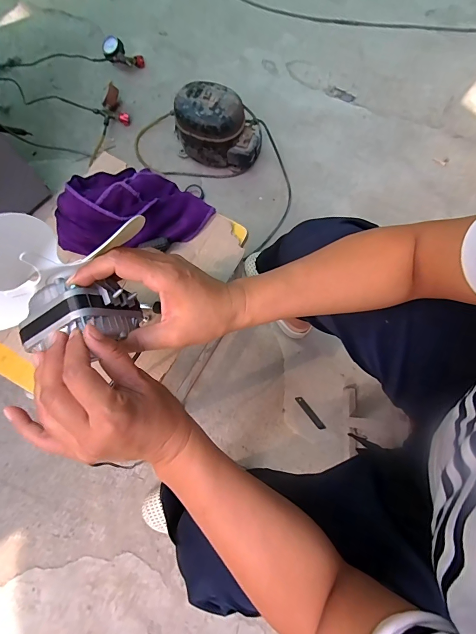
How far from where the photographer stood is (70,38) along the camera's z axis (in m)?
1.117

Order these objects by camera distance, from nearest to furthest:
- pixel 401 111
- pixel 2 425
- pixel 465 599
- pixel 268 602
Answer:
pixel 465 599 → pixel 268 602 → pixel 2 425 → pixel 401 111

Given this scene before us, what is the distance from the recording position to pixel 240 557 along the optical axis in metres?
0.286

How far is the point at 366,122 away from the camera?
103.0cm

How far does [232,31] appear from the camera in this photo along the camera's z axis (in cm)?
108.1

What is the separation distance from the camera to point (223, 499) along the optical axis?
0.282m

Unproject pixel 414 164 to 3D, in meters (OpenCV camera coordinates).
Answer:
(0.522, -0.452, 1.004)

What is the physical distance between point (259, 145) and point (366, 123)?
36.4 centimetres

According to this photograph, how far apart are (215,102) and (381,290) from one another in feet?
2.427

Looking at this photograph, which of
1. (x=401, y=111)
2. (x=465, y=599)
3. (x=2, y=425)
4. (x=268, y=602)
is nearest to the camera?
(x=465, y=599)

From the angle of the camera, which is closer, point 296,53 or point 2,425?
point 2,425

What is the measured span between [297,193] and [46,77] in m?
0.884

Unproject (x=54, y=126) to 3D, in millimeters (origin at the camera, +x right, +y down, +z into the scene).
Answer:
(-562, -582, 1028)

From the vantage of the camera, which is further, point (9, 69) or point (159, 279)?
point (9, 69)

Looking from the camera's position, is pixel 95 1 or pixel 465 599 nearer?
pixel 465 599

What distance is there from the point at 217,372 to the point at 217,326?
56.1 cm

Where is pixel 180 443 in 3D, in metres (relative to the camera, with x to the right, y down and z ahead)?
(-0.048, 0.107, 0.281)

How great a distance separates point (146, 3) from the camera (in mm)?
1107

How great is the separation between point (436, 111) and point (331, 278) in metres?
1.036

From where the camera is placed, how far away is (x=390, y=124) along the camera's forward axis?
3.364 ft

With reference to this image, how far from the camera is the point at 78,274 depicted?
268 millimetres

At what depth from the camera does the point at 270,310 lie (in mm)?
322

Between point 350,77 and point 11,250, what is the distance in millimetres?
1183
